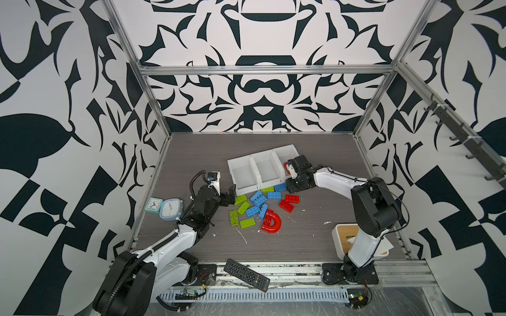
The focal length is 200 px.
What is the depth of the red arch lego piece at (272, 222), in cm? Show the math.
Endpoints: (269, 232), (275, 212)
Physical size ≈ 9.1 cm
Apparent size = sqrt((275 - 269)^2 + (232 - 212)^2) = 21 px
Depth = focal length * physical size / apparent size = 200 * 9.1 / 21 = 86.7 cm
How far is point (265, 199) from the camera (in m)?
0.938
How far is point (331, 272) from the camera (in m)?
0.758
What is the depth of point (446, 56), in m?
0.713
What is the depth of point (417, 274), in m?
0.770
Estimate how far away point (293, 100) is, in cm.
112.0
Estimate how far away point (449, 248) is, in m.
0.691
